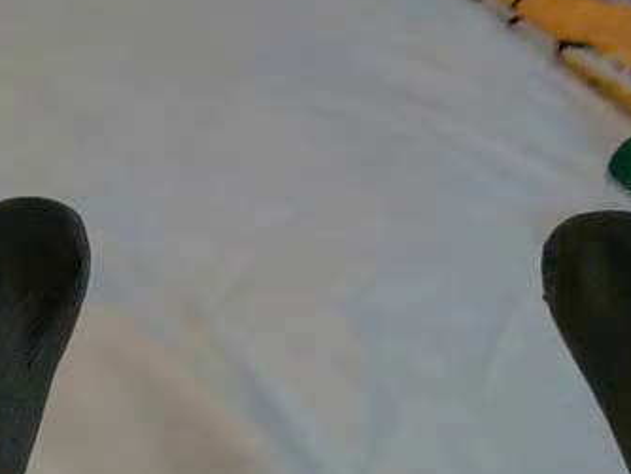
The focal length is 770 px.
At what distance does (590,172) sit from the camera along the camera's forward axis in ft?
1.495

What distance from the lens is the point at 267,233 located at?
1.231 ft

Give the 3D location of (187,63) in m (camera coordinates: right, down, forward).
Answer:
(-0.084, -0.114, 0.496)

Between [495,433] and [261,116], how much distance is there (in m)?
0.234

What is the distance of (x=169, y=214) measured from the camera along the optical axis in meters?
0.376

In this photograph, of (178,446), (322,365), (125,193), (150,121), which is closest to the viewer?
(178,446)

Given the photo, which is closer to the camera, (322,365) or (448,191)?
(322,365)

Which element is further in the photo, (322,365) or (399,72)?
(399,72)

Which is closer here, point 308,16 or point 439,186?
point 439,186

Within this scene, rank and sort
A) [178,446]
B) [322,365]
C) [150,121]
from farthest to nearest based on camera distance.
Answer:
[150,121] → [322,365] → [178,446]

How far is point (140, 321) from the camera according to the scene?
31.9cm

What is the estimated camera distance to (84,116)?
43.2 centimetres

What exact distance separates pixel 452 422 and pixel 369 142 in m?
0.192

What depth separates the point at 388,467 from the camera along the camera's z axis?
0.288 meters

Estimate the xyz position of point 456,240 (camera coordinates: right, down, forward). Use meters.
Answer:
(0.070, 0.001, 0.391)

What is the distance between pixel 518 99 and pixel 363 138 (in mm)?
128

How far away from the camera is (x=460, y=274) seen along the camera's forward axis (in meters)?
0.371

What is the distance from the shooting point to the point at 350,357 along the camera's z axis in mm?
323

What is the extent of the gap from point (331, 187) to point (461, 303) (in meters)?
0.097

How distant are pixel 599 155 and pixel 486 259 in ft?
0.460

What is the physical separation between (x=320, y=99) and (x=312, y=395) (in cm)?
23.1

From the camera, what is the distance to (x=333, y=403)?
305 millimetres

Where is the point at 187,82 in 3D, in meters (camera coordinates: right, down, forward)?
(-0.080, -0.098, 0.476)
